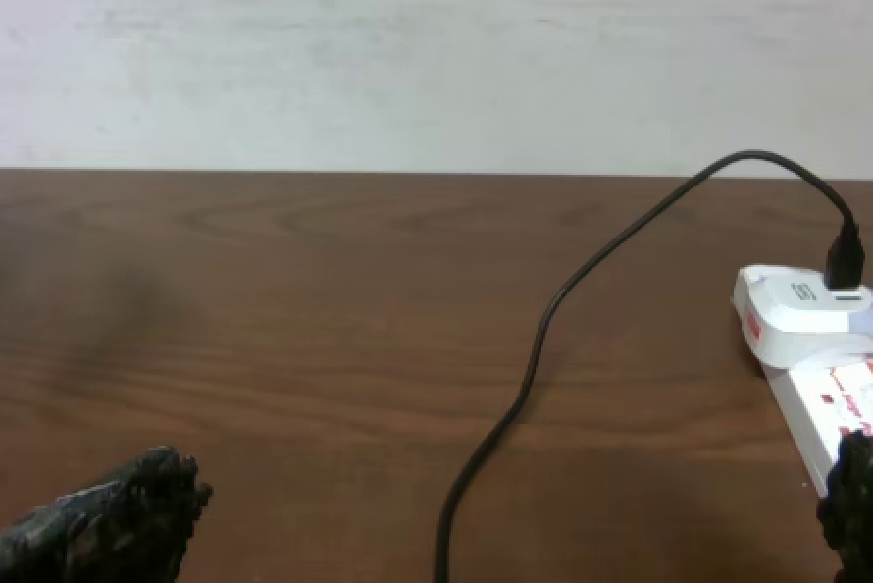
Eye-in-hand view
If the camera stays put, does the black plug need to go right or left to end up horizontally centred?
1. right 2. left
2
Gripper fingertips to the white adapter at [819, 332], straight line: more than 700 mm?
1. No 2. Yes
1
Does a forward translation of 420 mm carry the gripper's fingertips past the point level with the black plug?
1. Yes 2. No
1
